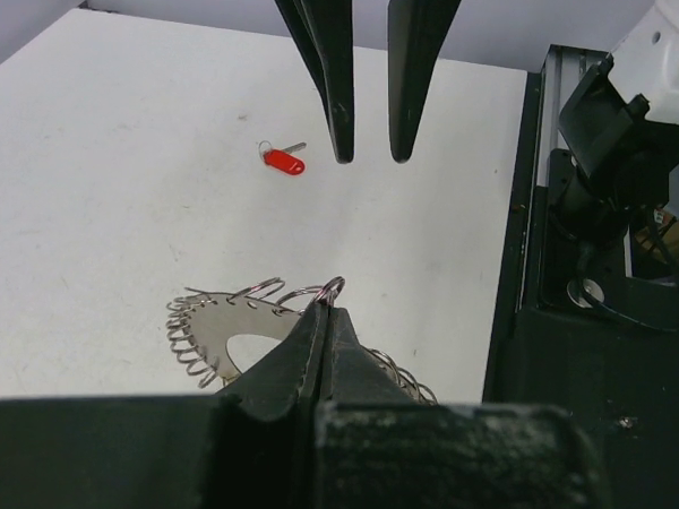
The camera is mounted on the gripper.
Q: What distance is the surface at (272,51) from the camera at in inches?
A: I'd estimate 24.1 inches.
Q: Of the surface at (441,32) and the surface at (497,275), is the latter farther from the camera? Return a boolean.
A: True
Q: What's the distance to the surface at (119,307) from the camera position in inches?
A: Roughly 15.3 inches.
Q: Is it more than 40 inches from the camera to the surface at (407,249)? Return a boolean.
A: False
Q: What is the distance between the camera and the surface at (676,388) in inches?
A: It's 12.9 inches away.
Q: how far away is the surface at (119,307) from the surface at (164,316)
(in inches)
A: I'd say 1.7 inches.
